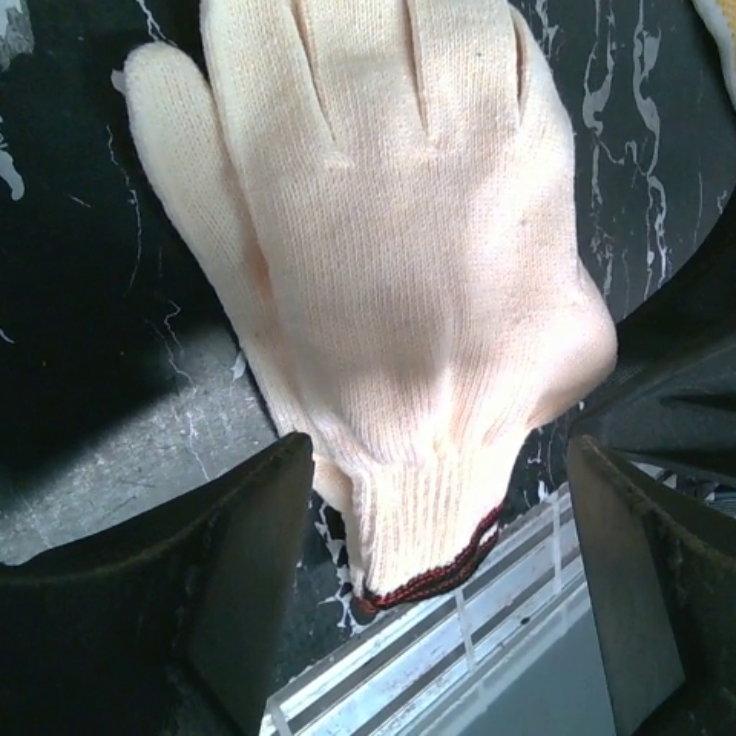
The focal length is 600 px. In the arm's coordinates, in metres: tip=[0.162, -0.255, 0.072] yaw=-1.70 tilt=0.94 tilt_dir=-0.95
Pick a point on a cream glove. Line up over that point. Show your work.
Cream glove: at (364, 183)
Spot straight below the gripper: (365, 418)
Error right in the image ~ 0.004 m
Error up in the image ~ 0.064 m
Image right, in the arm's axes = (cos(yaw), sin(yaw)) = (cos(-1.70), sin(-1.70)) = (-0.129, -0.992)
Image up, in the arm's axes = (-sin(yaw), cos(yaw)) = (0.992, -0.129)
Move = error right * image right + error up * image up = 0.004 * (-0.129, -0.992) + 0.064 * (0.992, -0.129) = (0.063, -0.012) m
Target = tip + move = (0.162, -0.255) + (0.063, -0.012) = (0.225, -0.267) m
Distance to move = sqrt(0.063**2 + (-0.012)**2) = 0.064 m
Lined up to begin with (within 0.02 m)? 0.064 >= 0.02, so no
